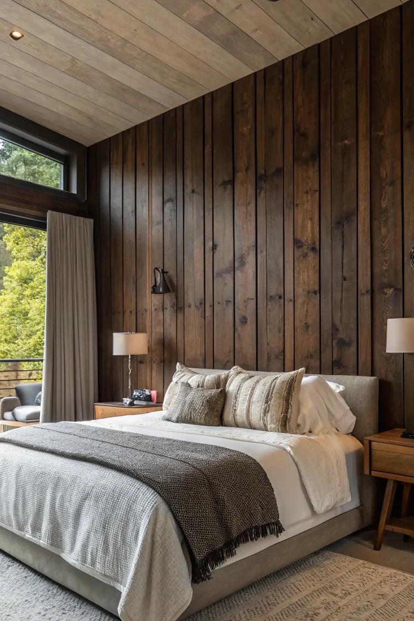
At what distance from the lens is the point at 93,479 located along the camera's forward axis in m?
2.28

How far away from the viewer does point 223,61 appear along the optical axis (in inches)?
160

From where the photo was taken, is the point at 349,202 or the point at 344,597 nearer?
the point at 344,597

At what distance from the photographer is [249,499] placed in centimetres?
233

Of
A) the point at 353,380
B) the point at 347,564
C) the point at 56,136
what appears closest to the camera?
the point at 347,564

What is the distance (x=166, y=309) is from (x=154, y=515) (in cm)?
288

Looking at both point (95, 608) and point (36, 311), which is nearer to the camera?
point (95, 608)

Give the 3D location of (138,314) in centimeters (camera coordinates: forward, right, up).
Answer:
(499, -64, -4)

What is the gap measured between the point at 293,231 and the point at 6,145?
2.79 metres

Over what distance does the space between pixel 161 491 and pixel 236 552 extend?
472 millimetres

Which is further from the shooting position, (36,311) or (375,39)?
(36,311)

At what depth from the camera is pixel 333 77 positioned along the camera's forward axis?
12.3ft

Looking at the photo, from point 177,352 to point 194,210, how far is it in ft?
4.00

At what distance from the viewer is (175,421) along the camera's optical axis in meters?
3.52

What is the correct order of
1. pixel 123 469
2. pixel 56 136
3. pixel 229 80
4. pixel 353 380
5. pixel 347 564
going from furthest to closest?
pixel 56 136
pixel 229 80
pixel 353 380
pixel 347 564
pixel 123 469

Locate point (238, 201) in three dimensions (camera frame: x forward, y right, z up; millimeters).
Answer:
(4252, 245, 853)

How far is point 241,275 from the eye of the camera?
13.7 ft

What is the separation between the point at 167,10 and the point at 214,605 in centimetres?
347

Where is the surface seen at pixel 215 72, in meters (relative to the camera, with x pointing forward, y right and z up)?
(4.24, 0.07, 1.85)

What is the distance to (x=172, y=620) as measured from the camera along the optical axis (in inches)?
76.1

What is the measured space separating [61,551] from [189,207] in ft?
9.98

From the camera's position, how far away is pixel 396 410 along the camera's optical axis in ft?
11.0

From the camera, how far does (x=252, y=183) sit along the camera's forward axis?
4.17 metres
